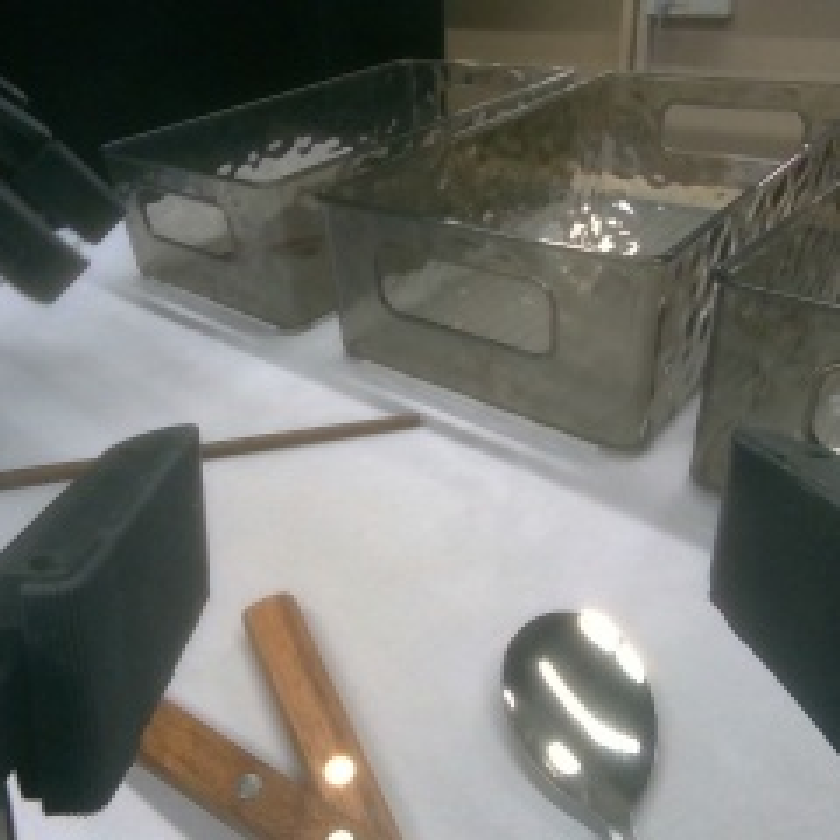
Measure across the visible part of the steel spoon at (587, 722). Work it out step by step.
Physical span ≈ 3.5 cm
Opposite edges: (520, 745), (653, 701)
Apparent span = √((653 − 520)² + (745 − 701)²) = 140 px
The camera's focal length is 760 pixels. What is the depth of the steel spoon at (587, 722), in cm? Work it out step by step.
Distance = focal length × physical span ÷ apparent span = 760 × 3.5 ÷ 140 = 19.0 cm
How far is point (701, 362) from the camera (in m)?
0.29
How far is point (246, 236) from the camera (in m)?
0.37
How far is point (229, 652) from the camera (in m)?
0.22
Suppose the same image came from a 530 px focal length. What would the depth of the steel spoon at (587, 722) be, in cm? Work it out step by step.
Distance = focal length × physical span ÷ apparent span = 530 × 3.5 ÷ 140 = 13.2 cm
